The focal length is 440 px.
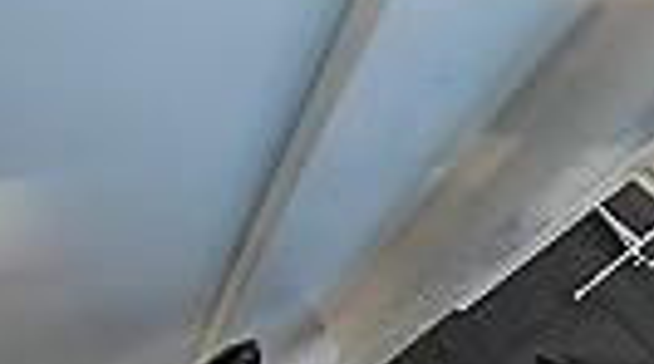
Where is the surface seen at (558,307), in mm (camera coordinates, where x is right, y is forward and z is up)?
(768, 1492, -417)

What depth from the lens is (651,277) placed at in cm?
175.6

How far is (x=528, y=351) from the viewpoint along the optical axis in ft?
4.395

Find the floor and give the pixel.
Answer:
(523, 327)

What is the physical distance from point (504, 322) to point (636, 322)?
57.7cm

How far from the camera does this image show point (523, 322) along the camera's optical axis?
4.601ft

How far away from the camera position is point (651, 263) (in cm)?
181.7

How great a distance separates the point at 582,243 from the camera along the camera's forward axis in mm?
1751

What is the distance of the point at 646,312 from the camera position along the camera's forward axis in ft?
5.316

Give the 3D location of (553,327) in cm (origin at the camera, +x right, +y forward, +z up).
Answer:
(72.1, 143.3, -46.4)

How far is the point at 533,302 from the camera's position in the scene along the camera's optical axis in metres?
1.466

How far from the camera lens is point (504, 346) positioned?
131.8 cm
